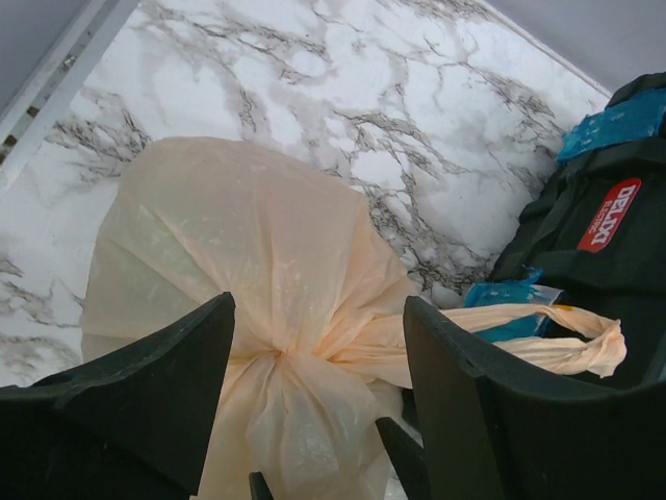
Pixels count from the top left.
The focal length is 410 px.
How far ahead along the tool axis is the black toolbox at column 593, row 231 from the TCP (centimetres)? 12.5
Tell me whether the black toolbox sits left of the fingers. No.
How far ahead, along the approach direction, is the plastic bag at column 211, row 216 from the gripper fingers (centimetres)? 7.6
If I wanted my jaws lined up with the plastic bag at column 211, row 216, how far would I slide sideways (centimetres)? Count left as positive. 6.1
